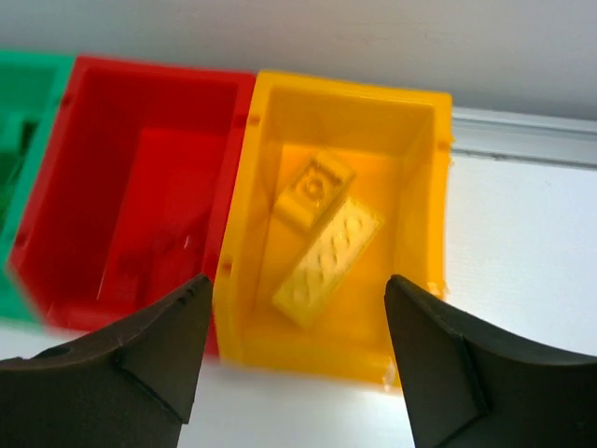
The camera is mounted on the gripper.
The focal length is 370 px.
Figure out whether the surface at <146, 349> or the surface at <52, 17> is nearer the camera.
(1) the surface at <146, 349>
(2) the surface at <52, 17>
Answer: 1
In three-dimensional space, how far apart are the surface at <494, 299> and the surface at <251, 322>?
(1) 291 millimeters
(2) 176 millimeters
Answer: 2
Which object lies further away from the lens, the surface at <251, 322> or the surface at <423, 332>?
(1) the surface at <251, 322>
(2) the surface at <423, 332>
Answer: 1
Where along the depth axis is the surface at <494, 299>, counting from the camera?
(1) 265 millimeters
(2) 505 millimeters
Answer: 1
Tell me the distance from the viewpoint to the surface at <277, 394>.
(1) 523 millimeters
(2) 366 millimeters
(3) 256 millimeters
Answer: 3
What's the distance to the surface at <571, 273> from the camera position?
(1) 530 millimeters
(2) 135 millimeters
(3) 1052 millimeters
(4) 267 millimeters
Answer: 4
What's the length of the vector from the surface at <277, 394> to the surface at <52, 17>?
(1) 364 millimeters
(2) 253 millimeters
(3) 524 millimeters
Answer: 1
